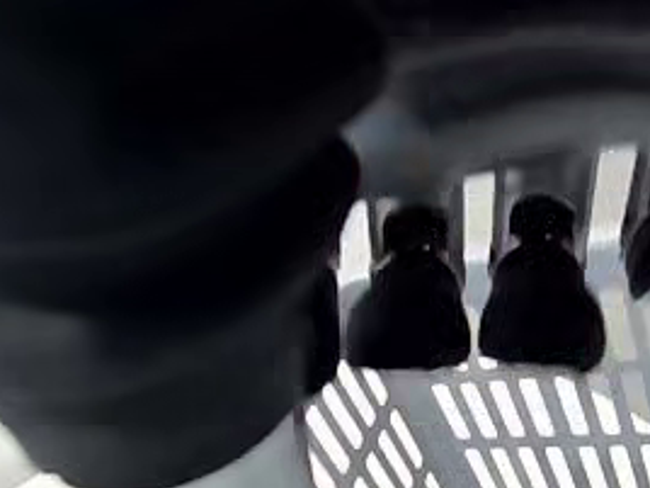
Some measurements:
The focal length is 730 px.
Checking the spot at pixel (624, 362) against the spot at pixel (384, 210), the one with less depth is the spot at pixel (384, 210).
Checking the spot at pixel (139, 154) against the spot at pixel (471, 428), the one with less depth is the spot at pixel (139, 154).
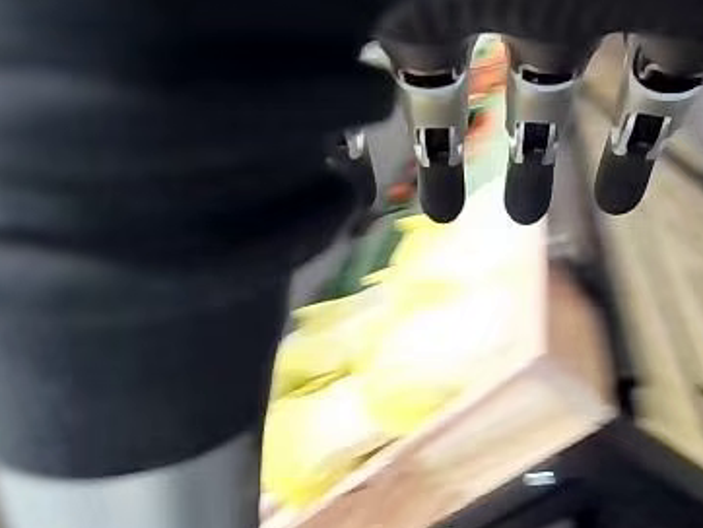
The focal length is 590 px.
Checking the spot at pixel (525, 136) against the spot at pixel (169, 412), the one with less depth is the spot at pixel (169, 412).
